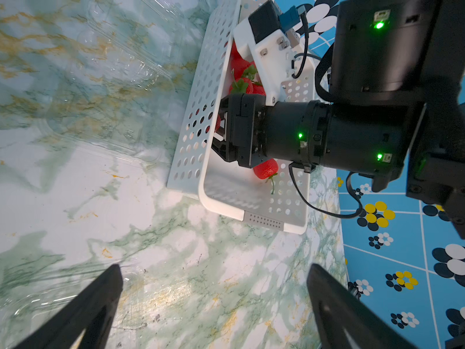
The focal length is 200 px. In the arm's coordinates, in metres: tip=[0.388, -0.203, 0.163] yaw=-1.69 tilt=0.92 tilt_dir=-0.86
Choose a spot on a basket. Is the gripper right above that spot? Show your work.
Basket: pixel (194, 127)
Going straight down, the gripper lands at: (118, 234)
Offset right in the image ≈ 0.062 m
Offset up in the image ≈ 0.110 m
Image right, in the arm's axes = (cos(yaw), sin(yaw)) = (cos(-1.69), sin(-1.69)) = (-0.119, -0.993)
Image up, in the arm's axes = (-sin(yaw), cos(yaw)) = (0.993, -0.119)
Move = offset right × image right + offset up × image up = 0.062 × (-0.119, -0.993) + 0.110 × (0.993, -0.119) = (0.102, -0.075) m
Target = tip + move = (0.388, -0.203) + (0.102, -0.075) = (0.490, -0.278) m
Length of the move = √(0.102² + (-0.075)²) = 0.127 m
Lined up (within 0.02 m)? 0.127 ≥ 0.02, so no
